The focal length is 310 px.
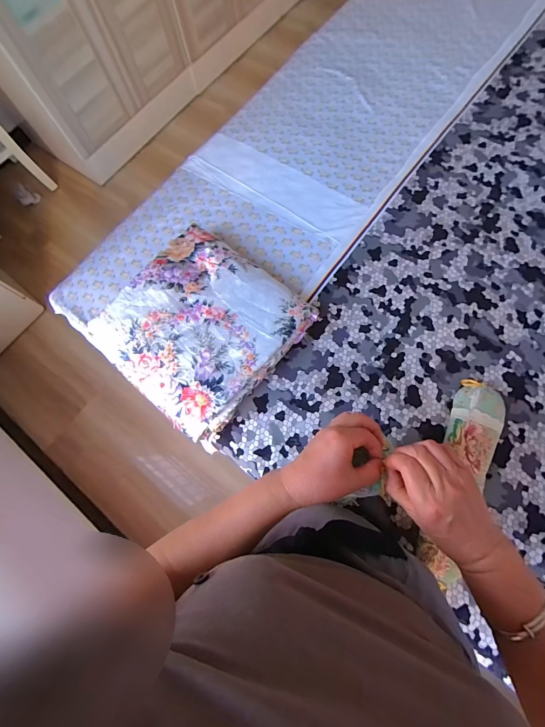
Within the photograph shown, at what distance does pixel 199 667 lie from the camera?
0.161 m

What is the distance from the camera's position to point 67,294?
0.890 metres

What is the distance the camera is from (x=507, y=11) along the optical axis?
1143 millimetres

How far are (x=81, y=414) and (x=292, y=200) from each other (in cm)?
124.4

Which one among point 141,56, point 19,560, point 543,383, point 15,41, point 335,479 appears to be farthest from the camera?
point 141,56

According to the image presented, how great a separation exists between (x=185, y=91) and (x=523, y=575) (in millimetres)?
2465

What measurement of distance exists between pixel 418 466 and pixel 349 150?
1.003 metres

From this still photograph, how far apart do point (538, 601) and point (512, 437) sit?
51.7cm

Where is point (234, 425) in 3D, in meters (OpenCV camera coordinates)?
(-0.088, 0.145, 0.739)

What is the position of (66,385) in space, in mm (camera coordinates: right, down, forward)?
(-918, 100, 1400)

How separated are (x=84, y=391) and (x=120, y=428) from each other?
0.734 ft

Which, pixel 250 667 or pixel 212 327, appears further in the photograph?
pixel 212 327

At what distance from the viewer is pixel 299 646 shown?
7.17 inches

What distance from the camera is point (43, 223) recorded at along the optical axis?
1.804 metres

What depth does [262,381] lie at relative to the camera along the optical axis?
748 mm

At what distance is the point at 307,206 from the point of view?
0.900 meters

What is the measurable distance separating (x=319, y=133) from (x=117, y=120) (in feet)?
4.047

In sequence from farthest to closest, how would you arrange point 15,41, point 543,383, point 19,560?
point 15,41 > point 19,560 > point 543,383

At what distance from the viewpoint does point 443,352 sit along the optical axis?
0.740 metres

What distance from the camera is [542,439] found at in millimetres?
675

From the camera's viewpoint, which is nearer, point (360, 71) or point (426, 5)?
point (360, 71)

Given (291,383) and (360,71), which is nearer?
(291,383)
